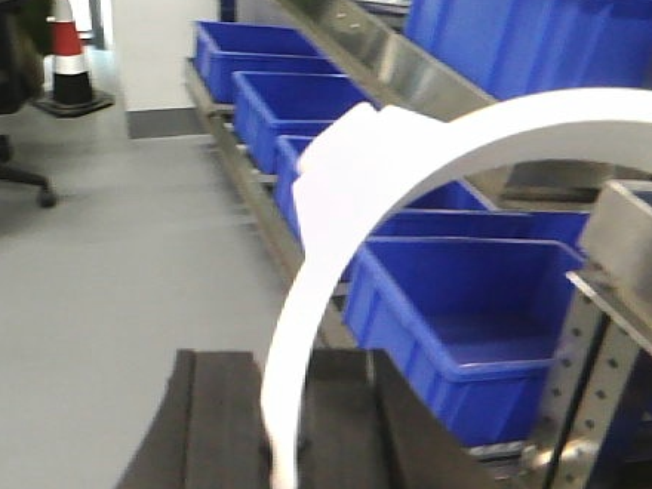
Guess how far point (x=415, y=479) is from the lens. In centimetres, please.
About 8.7 cm from the camera.
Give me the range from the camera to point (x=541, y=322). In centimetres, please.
148.5 cm from the camera.
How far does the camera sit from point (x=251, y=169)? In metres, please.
The camera is 1.800 m from point (x=251, y=169).
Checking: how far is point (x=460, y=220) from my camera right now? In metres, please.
Maybe 1.482 m.
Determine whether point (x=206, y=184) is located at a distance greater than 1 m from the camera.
Yes
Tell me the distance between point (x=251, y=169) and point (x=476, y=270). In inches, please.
Approximately 25.7 in.
